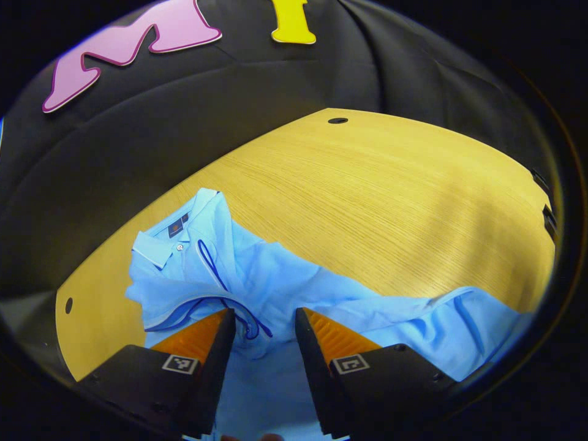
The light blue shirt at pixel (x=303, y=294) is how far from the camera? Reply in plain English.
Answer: The light blue shirt at pixel (x=303, y=294) sits about 14.7 centimeters away.
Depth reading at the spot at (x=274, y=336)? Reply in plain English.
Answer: Approximately 12.6 centimeters.
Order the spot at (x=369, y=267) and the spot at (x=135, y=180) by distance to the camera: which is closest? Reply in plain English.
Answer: The spot at (x=369, y=267) is nearer.
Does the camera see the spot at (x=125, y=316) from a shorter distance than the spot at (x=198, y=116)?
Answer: yes
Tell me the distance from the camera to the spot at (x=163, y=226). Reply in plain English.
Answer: It's 26.0 centimeters away.
